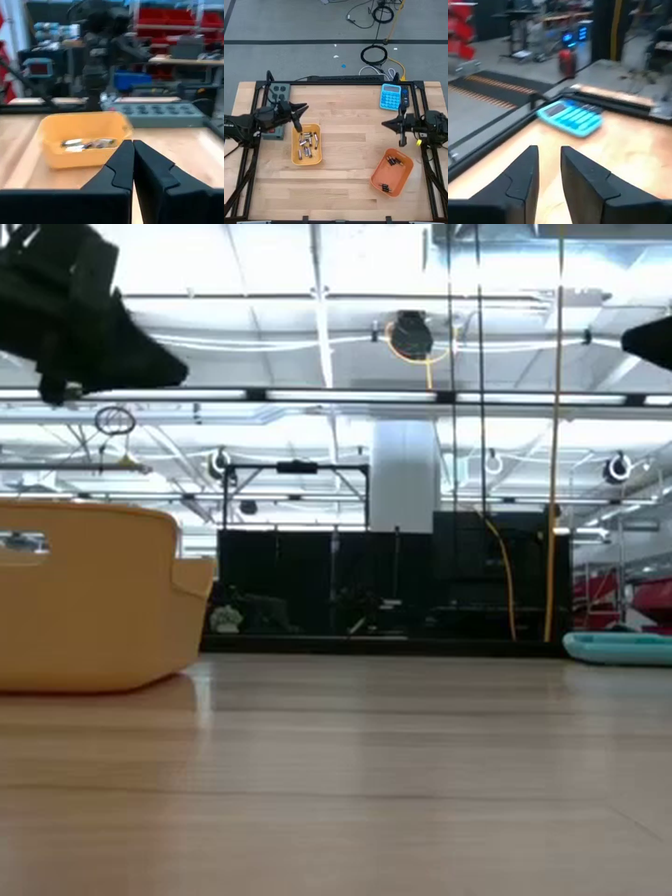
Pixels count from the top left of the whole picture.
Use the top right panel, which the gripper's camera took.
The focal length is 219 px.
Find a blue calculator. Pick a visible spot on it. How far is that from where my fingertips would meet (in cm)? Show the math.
Where the fingertips would meet: at (553, 155), depth ≈ 11.0 cm
Blue calculator: at (569, 116), depth ≈ 59.0 cm
Forward = object depth - fingertip depth = 59.0 - 11.0 = 48.0 cm
Right of the fingertips ≈ 8.6 cm
Down from the fingertips ≈ -2.1 cm
Straight-line distance = √(forward² + right² + down²) = √(48.0² + 8.6² + (-2.1)²) = 48.8 cm
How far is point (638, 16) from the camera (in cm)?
407.9
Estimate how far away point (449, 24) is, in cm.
341.8
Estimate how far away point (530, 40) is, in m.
4.97
